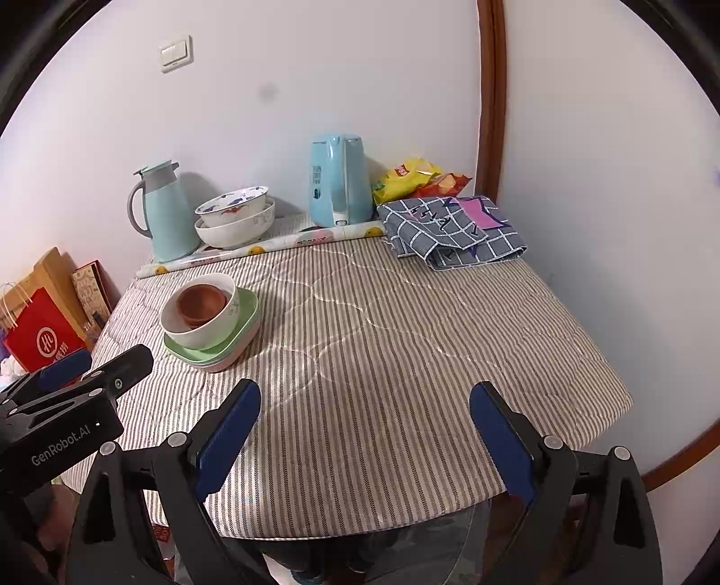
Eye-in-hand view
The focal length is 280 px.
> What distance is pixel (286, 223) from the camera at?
649 millimeters.
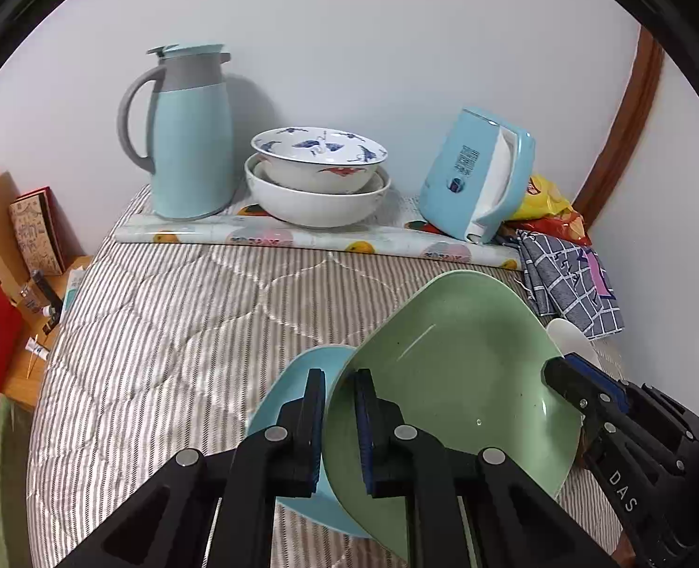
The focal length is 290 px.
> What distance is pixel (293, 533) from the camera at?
151 millimeters.
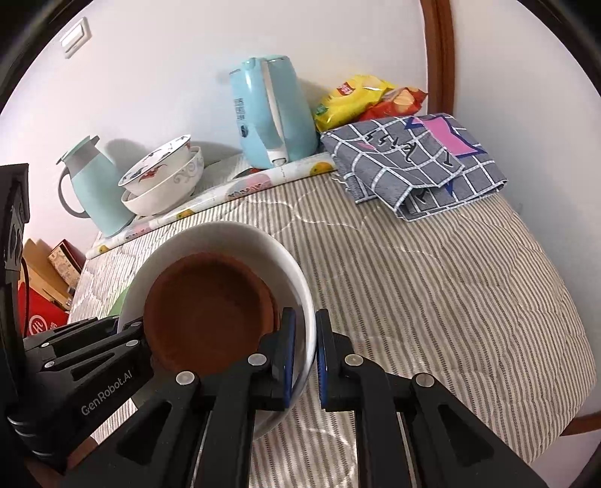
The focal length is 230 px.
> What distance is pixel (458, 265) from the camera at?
229 millimeters.
